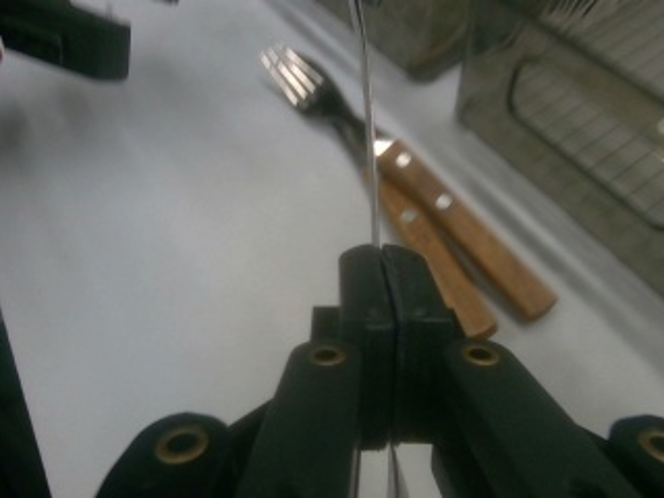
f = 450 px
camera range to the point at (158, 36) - 30 cm
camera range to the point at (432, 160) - 23 cm
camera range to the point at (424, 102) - 25 cm
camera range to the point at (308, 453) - 5 cm
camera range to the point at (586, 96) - 16 cm
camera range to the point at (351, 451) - 5 cm
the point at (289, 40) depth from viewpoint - 28 cm
